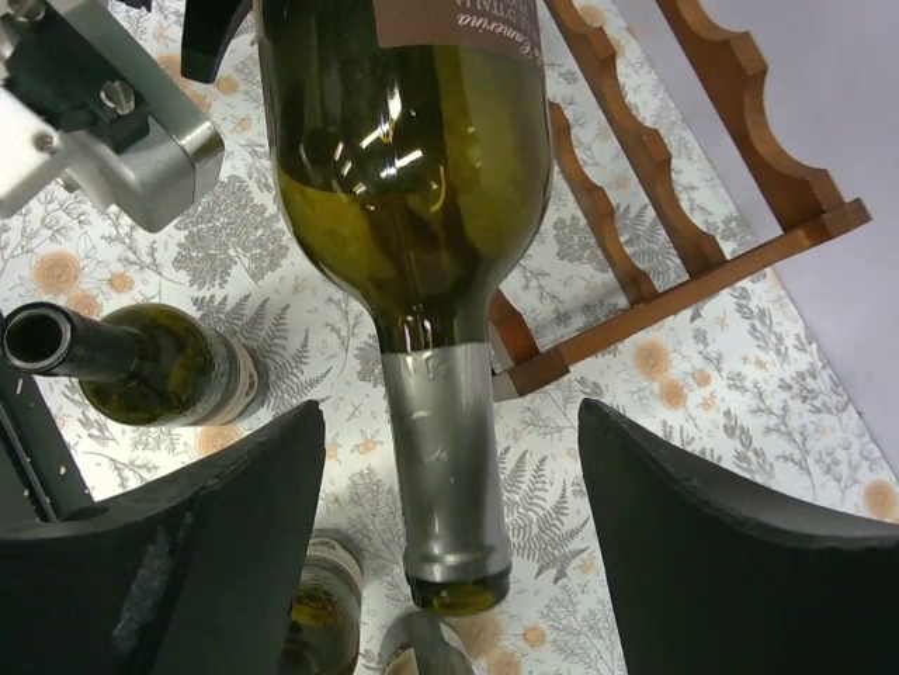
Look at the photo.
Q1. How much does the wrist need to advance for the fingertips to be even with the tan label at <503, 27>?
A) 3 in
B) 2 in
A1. B

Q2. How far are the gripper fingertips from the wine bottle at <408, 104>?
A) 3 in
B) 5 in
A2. A

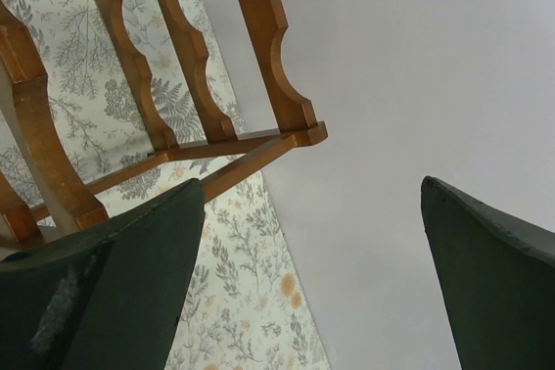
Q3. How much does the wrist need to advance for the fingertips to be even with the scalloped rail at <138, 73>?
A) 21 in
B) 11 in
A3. B

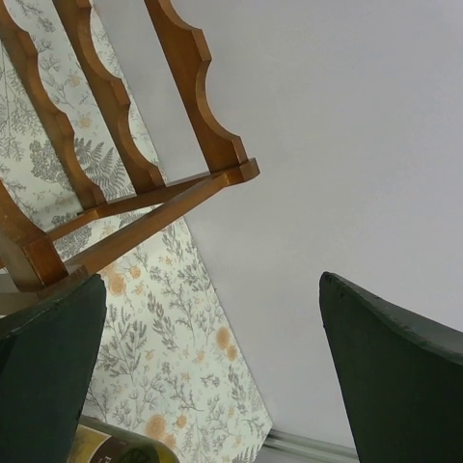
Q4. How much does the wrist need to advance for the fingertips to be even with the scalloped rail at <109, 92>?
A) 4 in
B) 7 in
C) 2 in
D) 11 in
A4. D

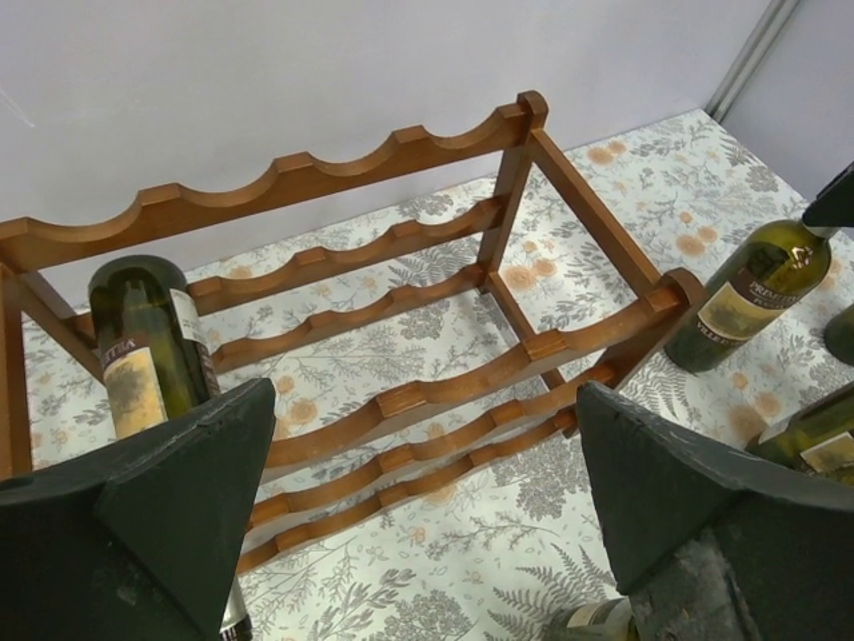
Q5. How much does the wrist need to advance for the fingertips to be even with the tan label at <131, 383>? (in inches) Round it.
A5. 5 in.

